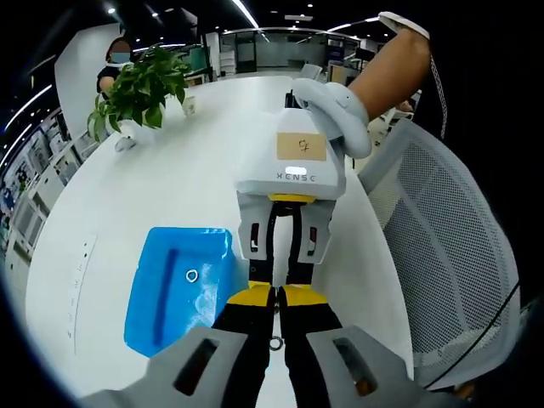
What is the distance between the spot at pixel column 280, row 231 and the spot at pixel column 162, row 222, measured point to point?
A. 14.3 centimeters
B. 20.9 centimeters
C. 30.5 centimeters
B
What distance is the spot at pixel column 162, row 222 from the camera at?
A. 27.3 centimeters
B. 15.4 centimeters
A
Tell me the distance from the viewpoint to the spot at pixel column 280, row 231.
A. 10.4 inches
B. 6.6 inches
A
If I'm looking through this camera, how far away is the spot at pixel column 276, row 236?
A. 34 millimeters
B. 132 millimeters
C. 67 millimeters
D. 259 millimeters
D
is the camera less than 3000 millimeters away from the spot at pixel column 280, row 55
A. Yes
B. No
B
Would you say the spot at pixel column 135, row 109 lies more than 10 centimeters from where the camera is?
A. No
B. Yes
B
